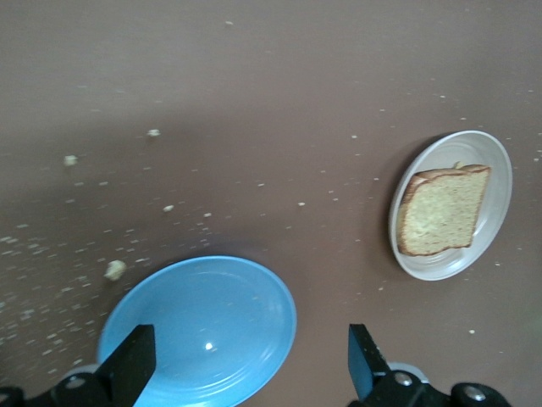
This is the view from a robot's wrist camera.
- the surface at (297, 58) observed depth: 30.7 cm
- direct distance the surface at (314, 275)–the surface at (176, 221): 17.6 cm
- deeper object, the surface at (209, 74) vs the surface at (354, 165): the surface at (354, 165)
